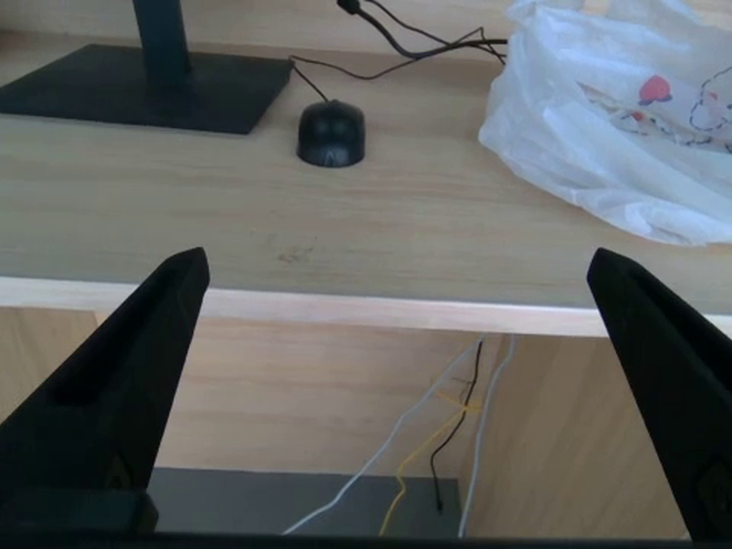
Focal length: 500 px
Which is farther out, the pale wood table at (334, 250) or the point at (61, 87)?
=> The point at (61, 87) is further.
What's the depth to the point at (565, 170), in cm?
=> The point at (565, 170) sits about 30.9 centimetres away.
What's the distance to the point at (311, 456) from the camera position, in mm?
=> The camera is 1027 millimetres from the point at (311, 456).
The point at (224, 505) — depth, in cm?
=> 100.1 centimetres from the camera.
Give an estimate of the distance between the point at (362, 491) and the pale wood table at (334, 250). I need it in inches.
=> Estimated: 35.0 inches.
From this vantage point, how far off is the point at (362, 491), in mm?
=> Estimated at 1024 millimetres.
